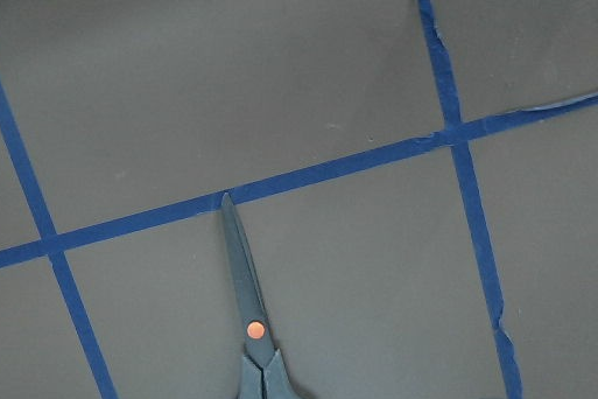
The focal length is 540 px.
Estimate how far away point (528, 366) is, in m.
0.32
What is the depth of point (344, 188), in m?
0.30
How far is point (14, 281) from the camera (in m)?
0.32
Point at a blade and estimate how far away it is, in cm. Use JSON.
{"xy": [251, 306], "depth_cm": 31.3}
